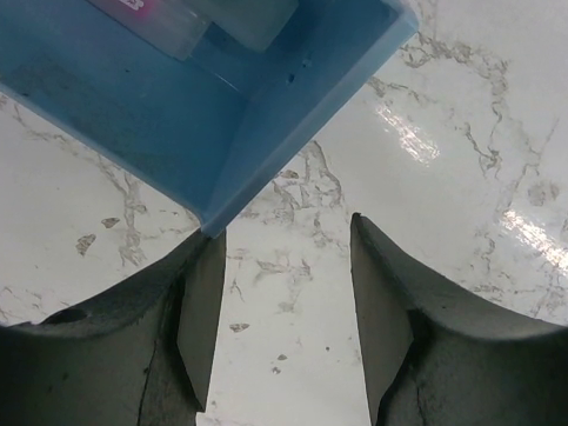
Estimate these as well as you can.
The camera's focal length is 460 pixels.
> Left of the end effector or right of it, where's the blue bin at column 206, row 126?
Left.
> How far to go forward till I'm level with the blue bin in centimetres? A rough figure will do.
2 centimeters.
